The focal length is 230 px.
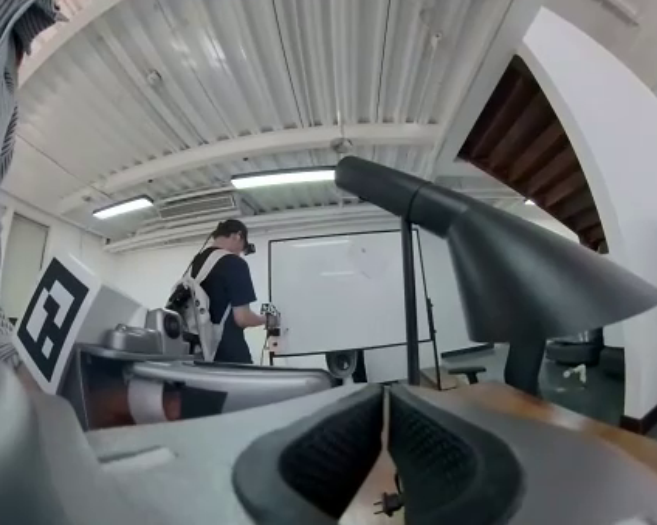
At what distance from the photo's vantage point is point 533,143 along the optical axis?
162.8cm

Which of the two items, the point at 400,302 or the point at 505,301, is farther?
the point at 400,302

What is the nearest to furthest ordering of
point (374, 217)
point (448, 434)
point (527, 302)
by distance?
point (448, 434), point (527, 302), point (374, 217)

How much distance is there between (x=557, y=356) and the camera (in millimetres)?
1474

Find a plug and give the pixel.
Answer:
[391, 504]

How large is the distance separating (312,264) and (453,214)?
1674mm

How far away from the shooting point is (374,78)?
5.387ft

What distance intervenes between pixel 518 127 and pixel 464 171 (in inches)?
34.84

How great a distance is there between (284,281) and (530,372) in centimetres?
167.6

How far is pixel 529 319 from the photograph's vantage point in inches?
3.82

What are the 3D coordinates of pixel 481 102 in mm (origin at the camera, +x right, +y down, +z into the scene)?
(1187, -1369, 1455)

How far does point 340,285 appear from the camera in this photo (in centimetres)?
174.9

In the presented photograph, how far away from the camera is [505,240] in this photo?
122 millimetres

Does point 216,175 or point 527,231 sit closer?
point 527,231

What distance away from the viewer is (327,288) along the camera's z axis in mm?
1753

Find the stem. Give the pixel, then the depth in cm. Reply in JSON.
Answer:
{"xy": [409, 308], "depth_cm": 19.8}

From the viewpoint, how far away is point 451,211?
6.55 inches

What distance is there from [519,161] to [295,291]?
2677mm

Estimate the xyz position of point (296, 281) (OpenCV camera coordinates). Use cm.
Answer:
(-24.1, 13.9, 180.0)
